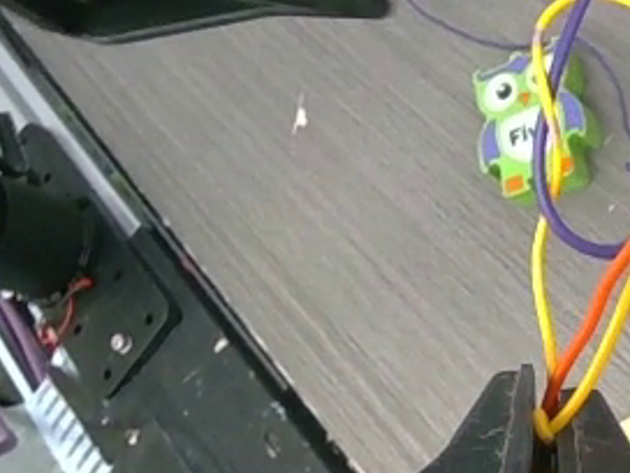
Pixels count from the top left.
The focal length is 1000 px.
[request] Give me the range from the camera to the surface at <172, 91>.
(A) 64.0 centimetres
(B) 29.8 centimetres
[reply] (A) 64.0 centimetres
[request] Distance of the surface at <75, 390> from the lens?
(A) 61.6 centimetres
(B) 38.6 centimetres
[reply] (A) 61.6 centimetres
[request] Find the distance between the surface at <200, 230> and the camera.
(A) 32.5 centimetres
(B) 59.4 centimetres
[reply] (B) 59.4 centimetres
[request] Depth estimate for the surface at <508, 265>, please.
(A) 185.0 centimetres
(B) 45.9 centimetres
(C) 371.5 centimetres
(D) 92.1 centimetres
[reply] (B) 45.9 centimetres
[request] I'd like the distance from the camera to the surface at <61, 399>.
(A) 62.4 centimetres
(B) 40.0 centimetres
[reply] (A) 62.4 centimetres
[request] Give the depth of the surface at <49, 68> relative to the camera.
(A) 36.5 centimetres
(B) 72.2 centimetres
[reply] (B) 72.2 centimetres
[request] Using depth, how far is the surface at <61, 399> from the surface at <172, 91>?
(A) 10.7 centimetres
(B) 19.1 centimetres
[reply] (B) 19.1 centimetres
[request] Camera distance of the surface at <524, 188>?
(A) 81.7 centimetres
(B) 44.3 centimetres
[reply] (B) 44.3 centimetres
